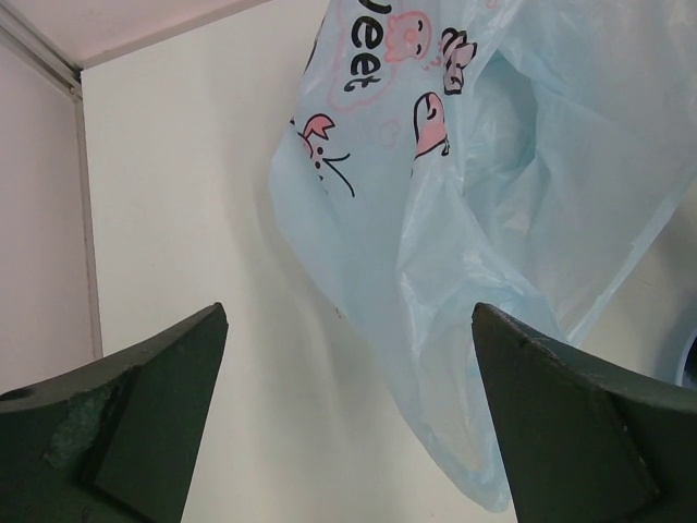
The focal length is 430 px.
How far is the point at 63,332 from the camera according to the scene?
0.45 meters

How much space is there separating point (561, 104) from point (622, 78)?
44 mm

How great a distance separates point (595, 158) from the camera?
31.9 centimetres

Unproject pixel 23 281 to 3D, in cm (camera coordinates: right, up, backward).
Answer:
(-32.8, -1.7, -41.9)

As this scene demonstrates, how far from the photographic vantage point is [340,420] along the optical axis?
14.59 inches

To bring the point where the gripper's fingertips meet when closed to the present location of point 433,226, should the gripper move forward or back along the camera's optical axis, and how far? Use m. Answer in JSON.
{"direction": "forward", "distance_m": 0.091}

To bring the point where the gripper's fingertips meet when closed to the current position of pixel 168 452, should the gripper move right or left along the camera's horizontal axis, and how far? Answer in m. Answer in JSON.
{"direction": "left", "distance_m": 0.044}

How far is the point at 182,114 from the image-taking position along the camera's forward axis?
492 mm

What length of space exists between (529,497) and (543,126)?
326 mm

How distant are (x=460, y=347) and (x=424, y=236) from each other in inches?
2.50

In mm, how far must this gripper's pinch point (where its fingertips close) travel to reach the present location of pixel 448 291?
93

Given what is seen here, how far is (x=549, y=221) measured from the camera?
345mm

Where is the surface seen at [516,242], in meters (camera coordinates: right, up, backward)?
(0.144, 0.020, -0.372)

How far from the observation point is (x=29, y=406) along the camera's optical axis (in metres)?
0.06

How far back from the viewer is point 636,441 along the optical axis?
0.07m

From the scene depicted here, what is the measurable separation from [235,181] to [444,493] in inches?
14.06

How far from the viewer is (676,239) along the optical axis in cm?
36.2

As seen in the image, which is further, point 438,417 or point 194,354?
point 438,417

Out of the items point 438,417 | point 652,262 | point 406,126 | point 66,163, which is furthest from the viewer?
point 66,163

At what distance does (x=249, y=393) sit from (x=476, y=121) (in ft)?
1.11

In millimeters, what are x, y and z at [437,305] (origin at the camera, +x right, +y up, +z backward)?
(45, -22, -228)

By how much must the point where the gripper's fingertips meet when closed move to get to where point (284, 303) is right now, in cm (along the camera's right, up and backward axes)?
(-6.3, -1.9, -25.8)

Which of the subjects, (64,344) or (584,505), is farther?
(64,344)

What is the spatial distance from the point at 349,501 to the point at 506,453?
0.910ft

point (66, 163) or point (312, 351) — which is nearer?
point (312, 351)

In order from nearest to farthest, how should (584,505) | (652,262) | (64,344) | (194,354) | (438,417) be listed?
(584,505), (194,354), (438,417), (652,262), (64,344)

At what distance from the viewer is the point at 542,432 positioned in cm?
9.7
